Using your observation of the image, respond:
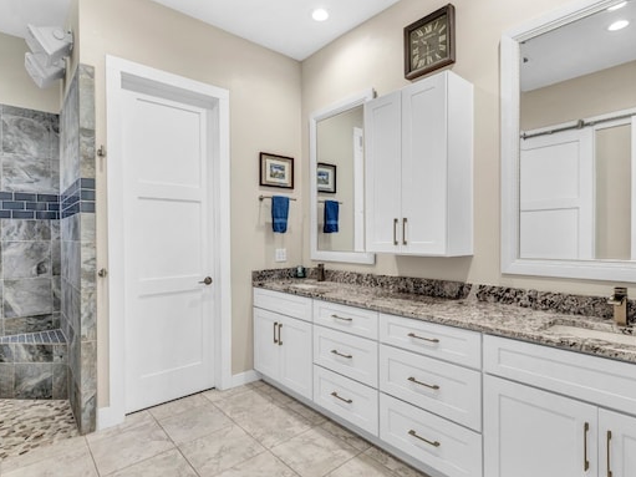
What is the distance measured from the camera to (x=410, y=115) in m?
2.24

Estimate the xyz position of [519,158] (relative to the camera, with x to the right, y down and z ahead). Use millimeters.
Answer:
(1114, -438, 2024)

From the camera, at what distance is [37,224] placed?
3.29 m

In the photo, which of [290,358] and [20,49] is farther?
[20,49]

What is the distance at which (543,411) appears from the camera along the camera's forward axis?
1406 mm

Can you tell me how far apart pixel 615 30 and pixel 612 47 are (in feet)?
0.27

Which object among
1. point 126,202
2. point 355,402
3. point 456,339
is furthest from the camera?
point 126,202

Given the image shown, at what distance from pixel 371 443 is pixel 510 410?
99 centimetres

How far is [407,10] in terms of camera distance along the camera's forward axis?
2.59m

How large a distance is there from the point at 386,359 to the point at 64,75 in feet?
10.4

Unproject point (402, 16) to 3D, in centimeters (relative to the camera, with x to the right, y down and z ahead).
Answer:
(60, -157, 262)

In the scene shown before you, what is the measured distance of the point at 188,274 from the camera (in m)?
2.92

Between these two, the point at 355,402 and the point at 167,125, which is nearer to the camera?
the point at 355,402

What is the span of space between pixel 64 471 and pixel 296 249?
86.8 inches

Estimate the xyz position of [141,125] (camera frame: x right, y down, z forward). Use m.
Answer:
(-1.28, -0.82, 2.69)

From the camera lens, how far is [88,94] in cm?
237

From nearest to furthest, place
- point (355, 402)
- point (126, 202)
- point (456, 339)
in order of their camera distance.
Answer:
point (456, 339)
point (355, 402)
point (126, 202)

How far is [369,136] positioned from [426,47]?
0.68 m

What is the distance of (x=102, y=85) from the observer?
2.42 meters

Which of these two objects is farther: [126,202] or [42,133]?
[42,133]

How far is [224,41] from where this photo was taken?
3.04 meters

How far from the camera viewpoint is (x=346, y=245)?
3069 millimetres

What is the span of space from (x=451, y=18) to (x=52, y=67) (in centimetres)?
277
